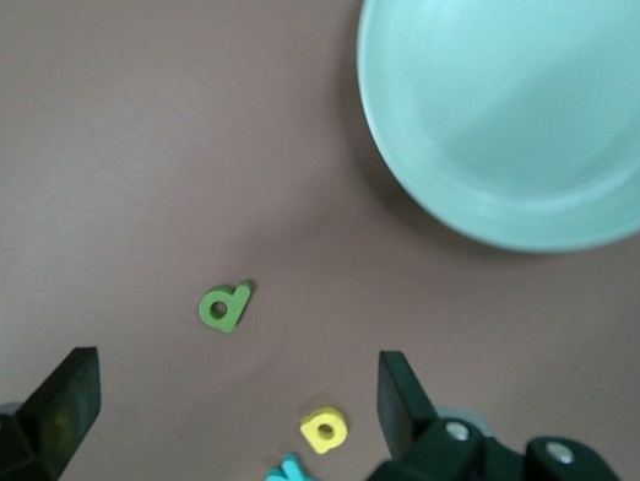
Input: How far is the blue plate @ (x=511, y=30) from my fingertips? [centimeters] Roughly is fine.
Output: 21 cm.
